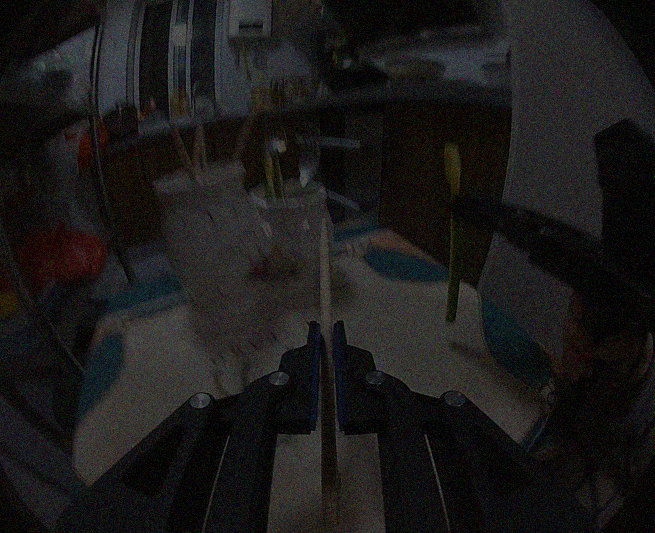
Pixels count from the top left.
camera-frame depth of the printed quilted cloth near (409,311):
9 inches.
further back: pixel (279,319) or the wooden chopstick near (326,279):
Pixel (279,319).
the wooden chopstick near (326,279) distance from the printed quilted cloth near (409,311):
5 inches.
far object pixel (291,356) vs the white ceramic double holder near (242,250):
The white ceramic double holder near (242,250).
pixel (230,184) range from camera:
7 inches.
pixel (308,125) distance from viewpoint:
40 inches.
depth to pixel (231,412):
3 inches.
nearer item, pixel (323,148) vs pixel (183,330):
Pixel (183,330).
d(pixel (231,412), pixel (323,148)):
41 inches.
